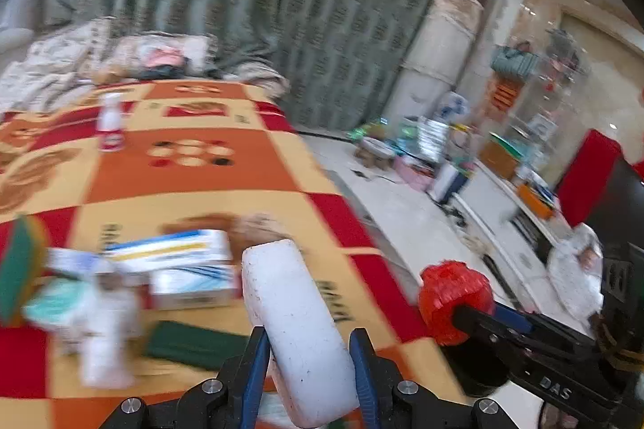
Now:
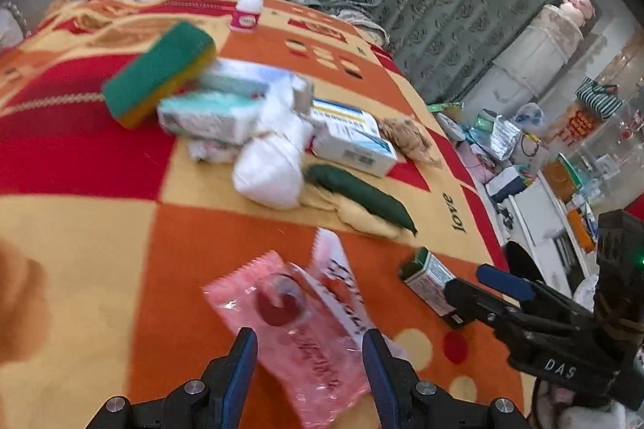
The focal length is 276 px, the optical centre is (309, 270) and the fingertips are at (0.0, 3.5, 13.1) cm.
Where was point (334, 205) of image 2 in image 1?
[169, 369]
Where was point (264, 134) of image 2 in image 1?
[88, 333]
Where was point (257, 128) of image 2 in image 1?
[83, 329]
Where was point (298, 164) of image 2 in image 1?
[118, 354]
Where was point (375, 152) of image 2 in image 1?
[208, 291]
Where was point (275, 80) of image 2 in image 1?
[90, 267]
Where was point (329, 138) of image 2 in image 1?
[159, 295]
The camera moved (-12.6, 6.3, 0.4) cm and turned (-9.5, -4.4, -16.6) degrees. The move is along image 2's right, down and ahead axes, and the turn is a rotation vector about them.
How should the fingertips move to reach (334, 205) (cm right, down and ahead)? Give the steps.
Match in image 1: (169, 369)
Lens distortion: too large to triangulate
Depth ≈ 20.1 cm
Right of the camera ≈ 1.9 cm
Down from the camera ≈ -4.9 cm
From the fingertips = (right, down, depth) − fingertips = (1.9, -4.9, 20.1) − (0.0, 3.5, 13.1) = (1.9, -8.4, 7.0) cm
Between the fingers? no
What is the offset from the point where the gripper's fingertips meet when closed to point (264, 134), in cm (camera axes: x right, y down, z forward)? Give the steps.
Match in image 1: (88, 333)
Lens distortion: too large to triangulate
Depth ≈ 16.2 cm
Right of the camera ≈ -2.9 cm
Down from the camera ≈ -8.8 cm
From the fingertips = (right, down, depth) − fingertips = (-2.9, -8.8, 16.2) − (0.0, 3.5, 13.1) = (-2.9, -12.3, 3.1) cm
Between the fingers? no
